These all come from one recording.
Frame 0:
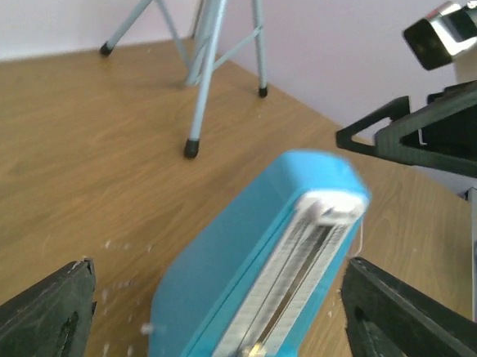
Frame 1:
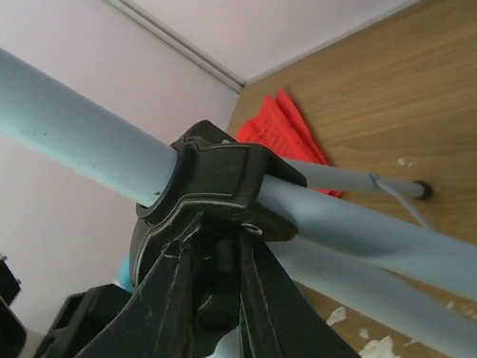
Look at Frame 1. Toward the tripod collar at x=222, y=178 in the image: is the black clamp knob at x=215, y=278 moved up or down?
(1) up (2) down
1
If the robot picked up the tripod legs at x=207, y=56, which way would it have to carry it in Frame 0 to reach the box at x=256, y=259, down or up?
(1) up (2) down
2
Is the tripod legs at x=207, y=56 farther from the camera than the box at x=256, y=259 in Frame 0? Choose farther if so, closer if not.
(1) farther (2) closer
1
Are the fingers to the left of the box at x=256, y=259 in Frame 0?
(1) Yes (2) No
1
